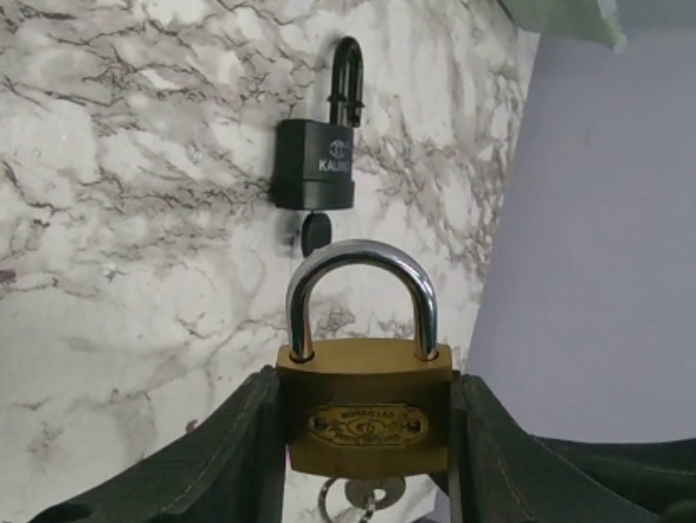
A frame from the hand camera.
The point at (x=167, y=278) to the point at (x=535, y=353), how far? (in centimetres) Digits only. 53.1
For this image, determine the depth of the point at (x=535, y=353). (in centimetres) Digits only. 74.2
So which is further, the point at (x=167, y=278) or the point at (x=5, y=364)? point at (x=167, y=278)
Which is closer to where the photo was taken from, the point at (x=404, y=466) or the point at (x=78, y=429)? point at (x=404, y=466)
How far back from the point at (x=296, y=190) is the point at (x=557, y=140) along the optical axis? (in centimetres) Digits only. 40.4
